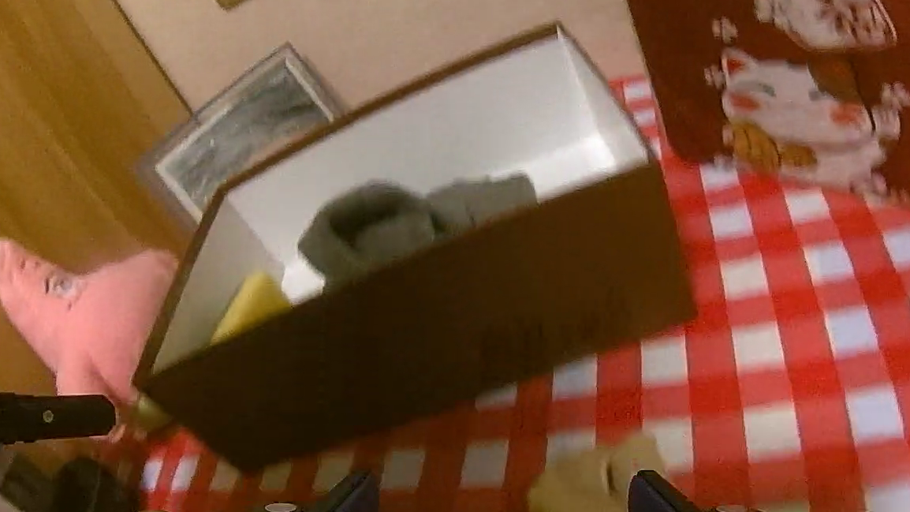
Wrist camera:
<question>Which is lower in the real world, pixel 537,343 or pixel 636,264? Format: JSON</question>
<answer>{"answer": "pixel 537,343"}</answer>
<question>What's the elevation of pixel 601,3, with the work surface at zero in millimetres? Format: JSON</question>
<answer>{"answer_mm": 80}</answer>
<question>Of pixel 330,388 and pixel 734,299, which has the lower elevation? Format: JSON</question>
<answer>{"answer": "pixel 734,299"}</answer>
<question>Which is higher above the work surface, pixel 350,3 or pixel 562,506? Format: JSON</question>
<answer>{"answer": "pixel 350,3"}</answer>
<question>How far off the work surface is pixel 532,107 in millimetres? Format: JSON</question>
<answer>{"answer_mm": 51}</answer>
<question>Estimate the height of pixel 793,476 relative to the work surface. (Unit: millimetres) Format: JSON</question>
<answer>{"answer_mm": 0}</answer>
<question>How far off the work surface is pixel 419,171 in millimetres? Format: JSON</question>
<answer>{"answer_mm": 38}</answer>
